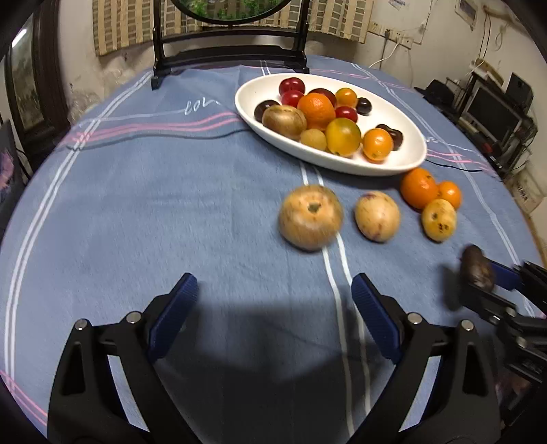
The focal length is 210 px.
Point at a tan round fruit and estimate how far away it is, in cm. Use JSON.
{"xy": [310, 219], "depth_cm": 12.9}
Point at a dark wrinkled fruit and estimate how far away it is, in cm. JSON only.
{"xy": [259, 111], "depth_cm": 21.5}
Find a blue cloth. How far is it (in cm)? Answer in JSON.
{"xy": [166, 187], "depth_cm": 16.6}
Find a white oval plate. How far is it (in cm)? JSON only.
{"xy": [259, 90], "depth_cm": 26.2}
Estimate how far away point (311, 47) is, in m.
0.838
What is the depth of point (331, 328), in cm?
11.2
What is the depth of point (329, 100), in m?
0.203
